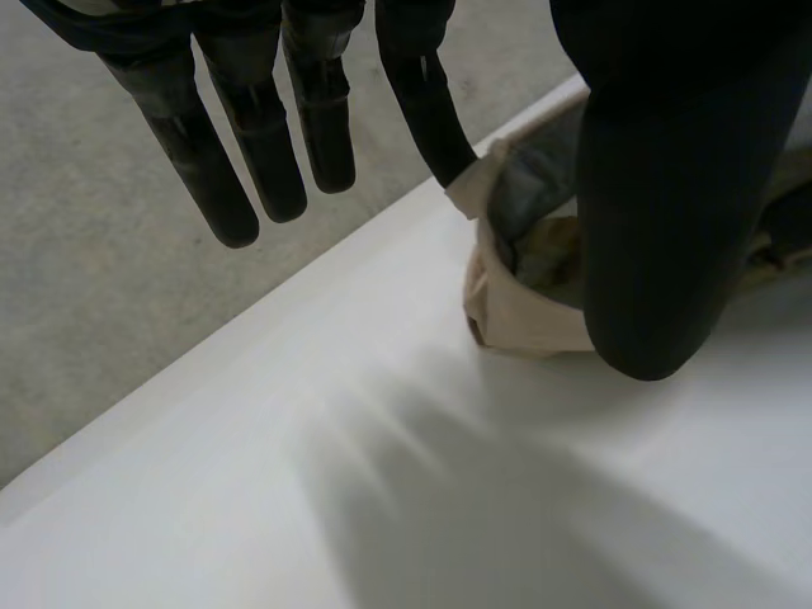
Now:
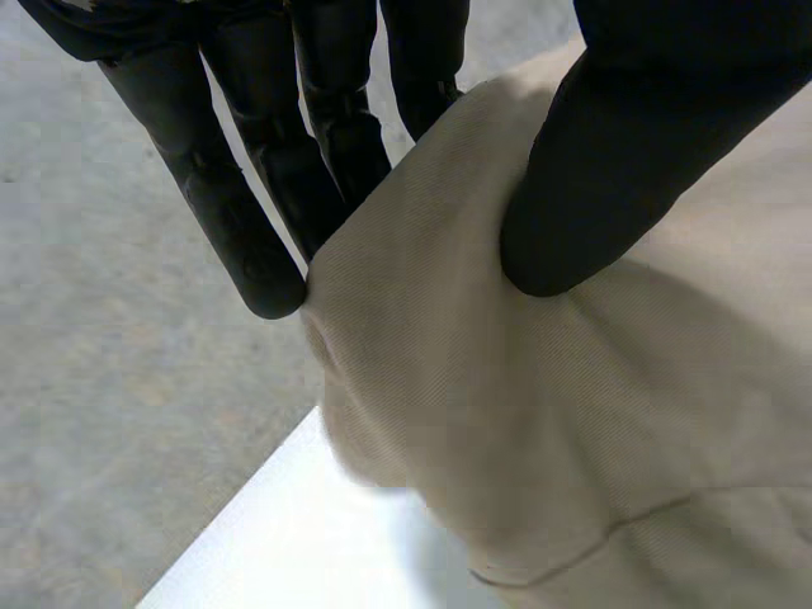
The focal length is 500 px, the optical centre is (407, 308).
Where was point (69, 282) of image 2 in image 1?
[26, 140]
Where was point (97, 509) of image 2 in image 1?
[23, 357]
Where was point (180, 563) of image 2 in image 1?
[94, 422]
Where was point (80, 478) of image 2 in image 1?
[11, 326]
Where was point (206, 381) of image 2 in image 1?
[145, 262]
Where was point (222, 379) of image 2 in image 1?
[161, 264]
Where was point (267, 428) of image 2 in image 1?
[197, 318]
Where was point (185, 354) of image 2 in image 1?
[130, 233]
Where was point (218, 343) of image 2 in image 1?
[163, 229]
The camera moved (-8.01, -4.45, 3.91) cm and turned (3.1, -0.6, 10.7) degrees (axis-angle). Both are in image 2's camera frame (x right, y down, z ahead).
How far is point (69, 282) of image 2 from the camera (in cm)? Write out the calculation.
Match in image 1: (26, 140)
Lens distortion: small
Corrected for the turn = (26, 140) rotated by (-3.1, 0.6, -10.7) degrees = (17, 242)
Shift in x = 17 - 69 = -52 px
Pixels from centre = 17 - 407 = -390 px
Depth = (focal length * move right - pixels from centre * move ahead) / shift = (500 * (-8.01) - (-390) * 3.91) / (-52) = (-4005 - (-1524.9)) / (-52) = -2480.1 / (-52) = 47.7 cm
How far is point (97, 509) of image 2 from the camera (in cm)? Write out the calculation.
Match in image 1: (23, 357)
Lens distortion: small
Corrected for the turn = (23, 357) rotated by (-3.1, 0.6, -10.7) degrees = (46, 454)
Shift in y = 454 - 509 = -55 px
Pixels from centre = 454 - 308 = 146 px
Depth = (focal length * move down - pixels from centre * move ahead) / shift = (500 * (-4.45) - 146 * 3.91) / (-55) = (-2225 - 570.86) / (-55) = -2795.86 / (-55) = 50.8 cm
